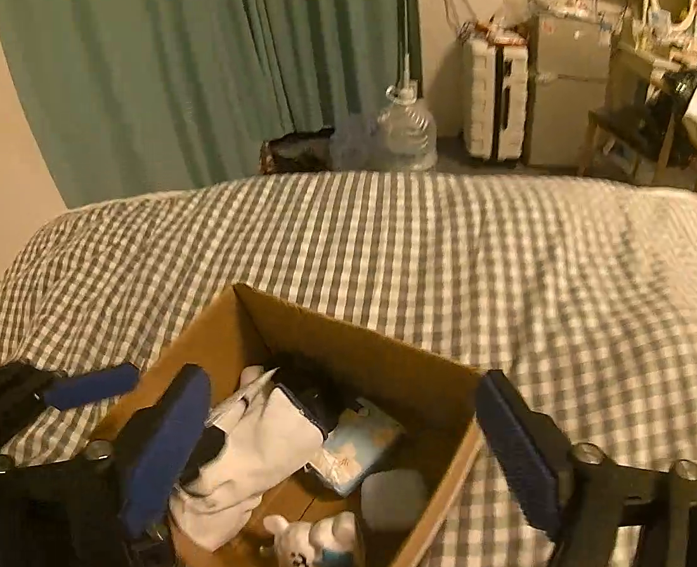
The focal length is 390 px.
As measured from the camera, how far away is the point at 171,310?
0.429 m

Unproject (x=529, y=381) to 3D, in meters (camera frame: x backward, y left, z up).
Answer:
(-0.299, -0.153, -0.084)

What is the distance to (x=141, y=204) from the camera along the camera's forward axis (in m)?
0.598

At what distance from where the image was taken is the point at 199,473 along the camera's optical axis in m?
0.216

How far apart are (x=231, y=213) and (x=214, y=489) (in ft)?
1.353

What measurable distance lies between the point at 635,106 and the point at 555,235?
1.578 m

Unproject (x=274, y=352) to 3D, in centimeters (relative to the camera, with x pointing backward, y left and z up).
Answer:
(-35.7, 6.8, -6.4)

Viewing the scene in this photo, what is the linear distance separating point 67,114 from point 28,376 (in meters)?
1.106

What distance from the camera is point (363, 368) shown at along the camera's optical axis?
0.290 m

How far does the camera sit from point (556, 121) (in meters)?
1.583

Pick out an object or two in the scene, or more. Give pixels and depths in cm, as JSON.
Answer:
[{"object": "white suitcase", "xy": [494, 100], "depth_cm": 157.4}, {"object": "grey-and-white checked bedcover", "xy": [567, 271], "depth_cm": 37.3}, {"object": "light blue packet", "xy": [361, 446], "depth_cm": 28.8}, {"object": "small white plush toy", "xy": [316, 541], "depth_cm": 22.1}]

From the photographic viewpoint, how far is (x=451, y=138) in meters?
2.077

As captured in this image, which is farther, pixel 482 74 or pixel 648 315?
pixel 482 74

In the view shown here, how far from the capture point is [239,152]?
1.858 m

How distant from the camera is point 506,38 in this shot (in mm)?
1406

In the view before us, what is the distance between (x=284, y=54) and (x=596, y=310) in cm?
219.9

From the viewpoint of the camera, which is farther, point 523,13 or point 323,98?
point 323,98

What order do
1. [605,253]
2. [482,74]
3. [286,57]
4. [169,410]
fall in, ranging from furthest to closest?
[286,57] → [482,74] → [605,253] → [169,410]
